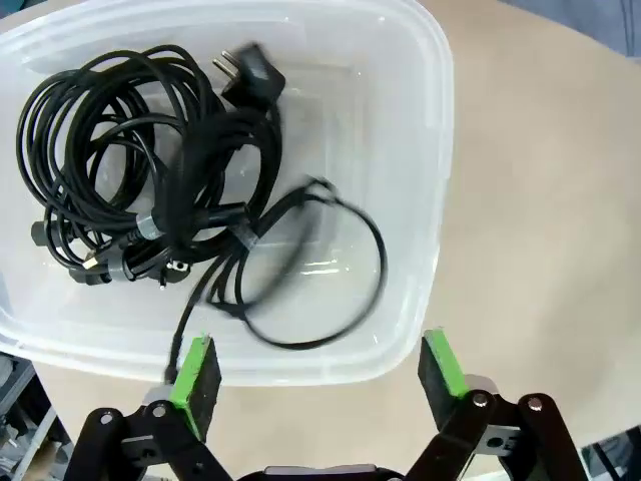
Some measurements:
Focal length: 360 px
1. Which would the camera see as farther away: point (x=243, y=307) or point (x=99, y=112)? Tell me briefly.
Farther: point (x=243, y=307)
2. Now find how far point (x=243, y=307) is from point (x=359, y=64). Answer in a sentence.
That's roughly 21.3 centimetres.
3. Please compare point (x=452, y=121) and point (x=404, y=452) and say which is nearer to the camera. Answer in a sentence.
It's point (x=452, y=121).
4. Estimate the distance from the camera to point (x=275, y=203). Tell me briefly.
Depth: 26.3 centimetres.
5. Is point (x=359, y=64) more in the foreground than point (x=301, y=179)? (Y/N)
Y.
